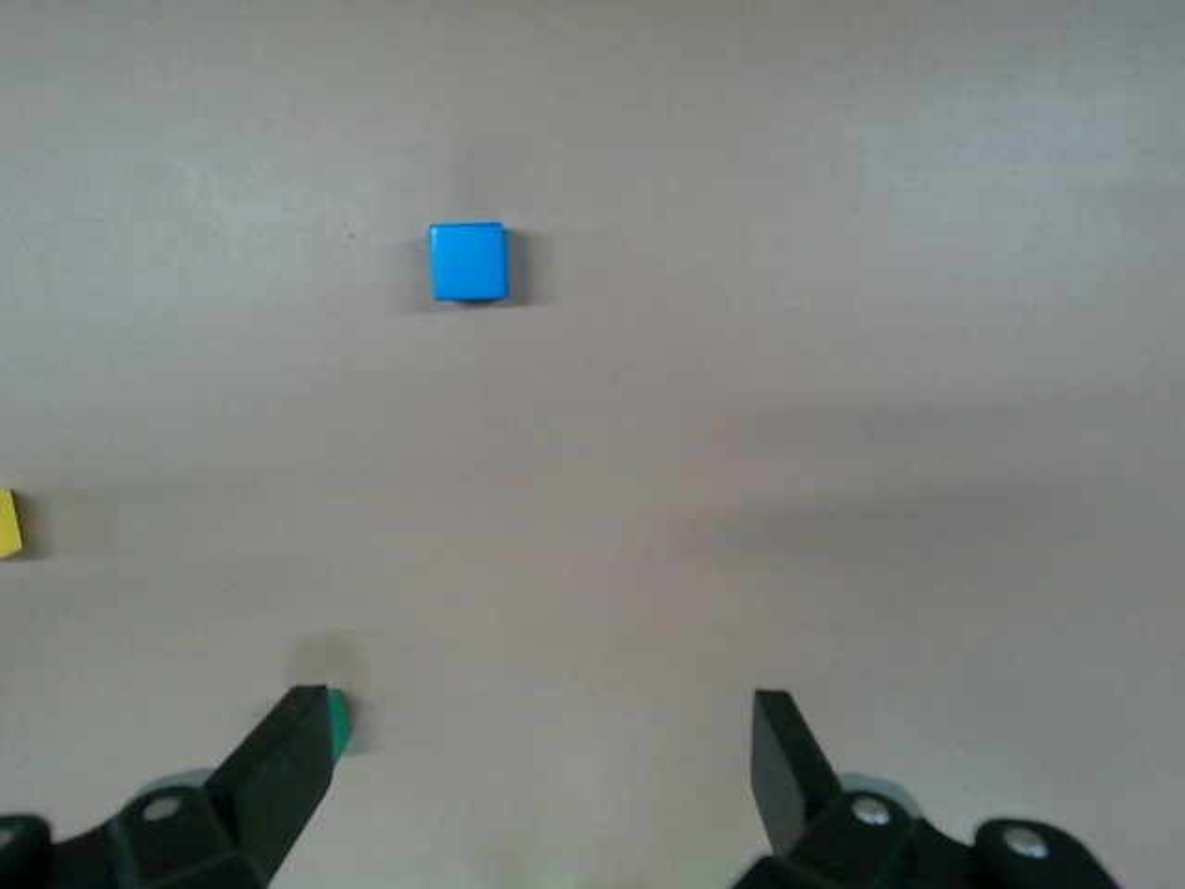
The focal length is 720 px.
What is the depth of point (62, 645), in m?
0.585
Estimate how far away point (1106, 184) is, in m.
0.527
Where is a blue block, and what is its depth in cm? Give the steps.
Location: (471, 269)
Endpoints: (469, 223), (469, 300)
Apparent size = 300 - 223 = 77 px
Real size ≈ 5.1 cm
Depth = focal length · real size / apparent size = 720 · 5.1 / 77 = 47.7 cm
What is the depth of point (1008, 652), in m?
0.614
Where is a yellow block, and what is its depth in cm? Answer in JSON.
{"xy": [10, 528], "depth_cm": 55.1}
